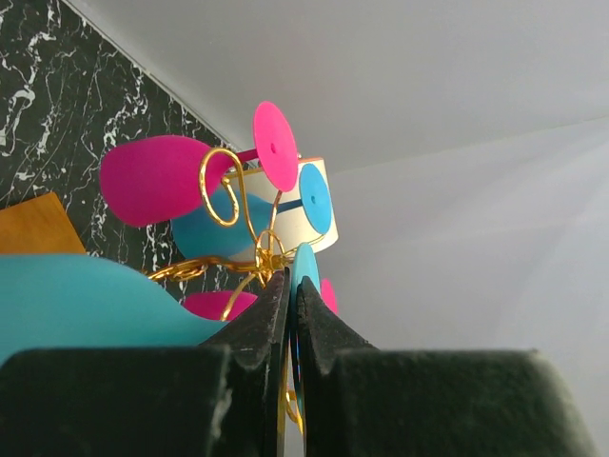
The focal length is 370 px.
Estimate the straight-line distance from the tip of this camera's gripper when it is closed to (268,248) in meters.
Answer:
0.19

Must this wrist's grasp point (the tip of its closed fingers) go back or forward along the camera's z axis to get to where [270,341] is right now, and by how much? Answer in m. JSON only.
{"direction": "back", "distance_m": 0.070}

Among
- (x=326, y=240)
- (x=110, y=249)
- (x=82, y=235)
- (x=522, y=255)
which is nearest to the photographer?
(x=82, y=235)

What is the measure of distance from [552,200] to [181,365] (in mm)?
970

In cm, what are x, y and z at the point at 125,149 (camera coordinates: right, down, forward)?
(-15.9, -7.5, 34.2)

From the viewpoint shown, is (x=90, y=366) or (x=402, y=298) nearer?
(x=90, y=366)

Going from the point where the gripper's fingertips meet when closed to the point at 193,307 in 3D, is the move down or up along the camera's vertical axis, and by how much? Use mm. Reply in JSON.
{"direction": "down", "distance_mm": 69}

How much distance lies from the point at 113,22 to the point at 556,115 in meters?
0.93

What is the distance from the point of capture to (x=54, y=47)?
516mm

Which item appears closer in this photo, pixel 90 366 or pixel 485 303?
pixel 90 366

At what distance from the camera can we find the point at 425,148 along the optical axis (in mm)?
971

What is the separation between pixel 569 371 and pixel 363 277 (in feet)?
1.48

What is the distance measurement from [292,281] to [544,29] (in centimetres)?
77.0

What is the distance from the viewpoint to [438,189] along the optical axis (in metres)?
0.94

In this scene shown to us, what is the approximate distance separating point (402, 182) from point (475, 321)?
39.6 cm

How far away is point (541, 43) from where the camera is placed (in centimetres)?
67.0

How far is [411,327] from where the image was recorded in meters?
0.85

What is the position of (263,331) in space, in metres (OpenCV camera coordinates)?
(-0.008, 0.023, 0.085)

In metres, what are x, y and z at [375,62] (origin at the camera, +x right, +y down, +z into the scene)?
(0.150, -0.326, 0.716)

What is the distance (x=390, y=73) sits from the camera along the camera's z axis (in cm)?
74.4

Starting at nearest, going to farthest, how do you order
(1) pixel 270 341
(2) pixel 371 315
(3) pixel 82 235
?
1. (1) pixel 270 341
2. (3) pixel 82 235
3. (2) pixel 371 315

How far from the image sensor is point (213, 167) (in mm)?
326

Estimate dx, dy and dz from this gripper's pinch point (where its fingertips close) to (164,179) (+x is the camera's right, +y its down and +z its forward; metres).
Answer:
(-0.116, -0.064, 0.177)

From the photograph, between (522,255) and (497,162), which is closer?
(522,255)

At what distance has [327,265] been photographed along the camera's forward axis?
3.273 feet

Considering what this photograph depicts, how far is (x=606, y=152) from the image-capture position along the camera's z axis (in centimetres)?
80.7

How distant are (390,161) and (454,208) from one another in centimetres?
22.3
